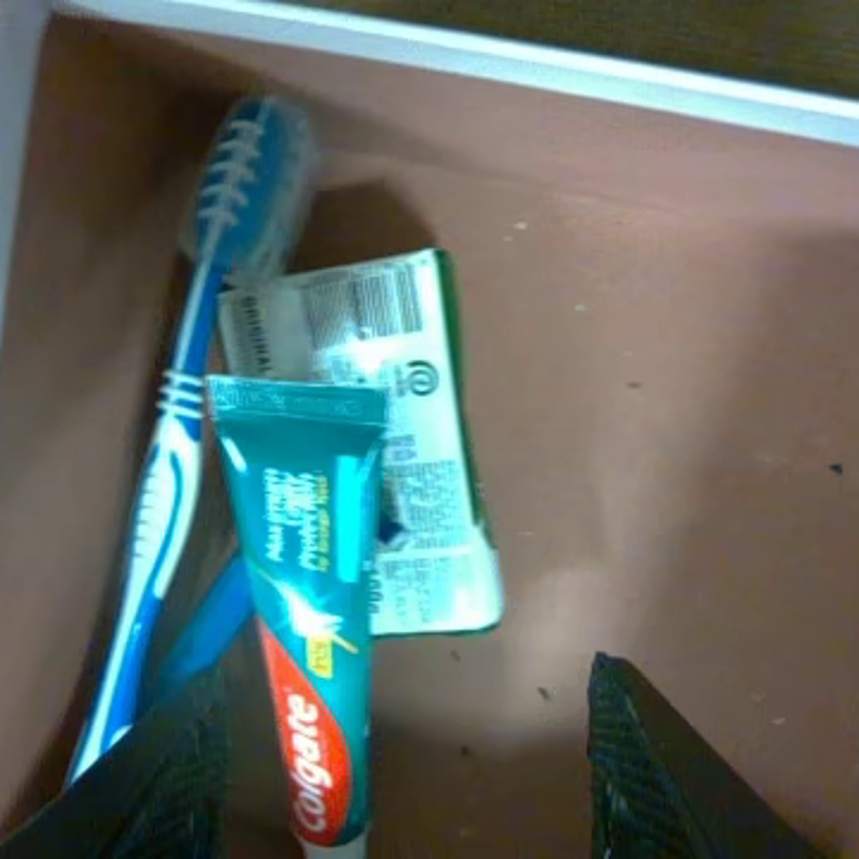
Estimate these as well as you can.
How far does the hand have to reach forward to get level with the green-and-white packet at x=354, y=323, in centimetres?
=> The along-axis distance from the fingertips to the green-and-white packet at x=354, y=323 works out to 9.1 cm.
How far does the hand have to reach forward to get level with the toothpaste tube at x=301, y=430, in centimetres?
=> The along-axis distance from the fingertips to the toothpaste tube at x=301, y=430 works out to 6.1 cm.
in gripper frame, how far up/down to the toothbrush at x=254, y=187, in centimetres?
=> In the gripper's own frame, the vertical correction needed to align with the toothbrush at x=254, y=187 is 5.1 cm up.
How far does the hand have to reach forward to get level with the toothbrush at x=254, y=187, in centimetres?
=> The along-axis distance from the fingertips to the toothbrush at x=254, y=187 works out to 8.8 cm.
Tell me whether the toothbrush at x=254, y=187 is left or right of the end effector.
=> To reach the toothbrush at x=254, y=187, the hand has to go left.
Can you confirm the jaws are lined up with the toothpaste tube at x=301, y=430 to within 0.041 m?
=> yes
